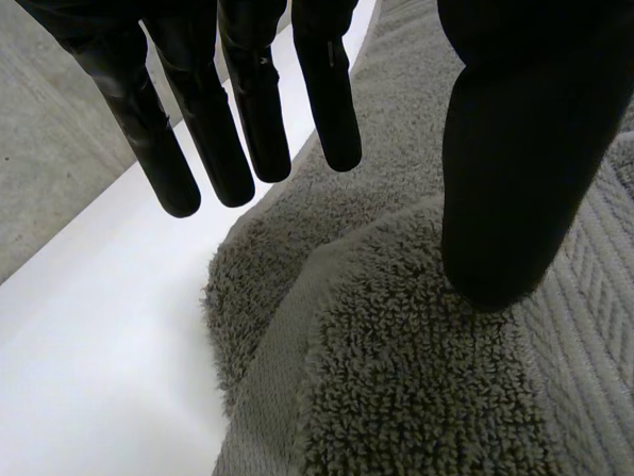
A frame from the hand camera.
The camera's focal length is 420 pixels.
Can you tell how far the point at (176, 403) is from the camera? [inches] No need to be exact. 7
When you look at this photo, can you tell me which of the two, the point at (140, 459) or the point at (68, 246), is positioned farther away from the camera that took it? point at (68, 246)
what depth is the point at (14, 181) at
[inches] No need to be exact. 17
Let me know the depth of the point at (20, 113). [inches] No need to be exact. 17
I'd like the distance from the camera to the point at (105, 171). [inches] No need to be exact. 20
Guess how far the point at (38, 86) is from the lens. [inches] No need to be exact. 18
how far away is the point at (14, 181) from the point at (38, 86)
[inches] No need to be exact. 4
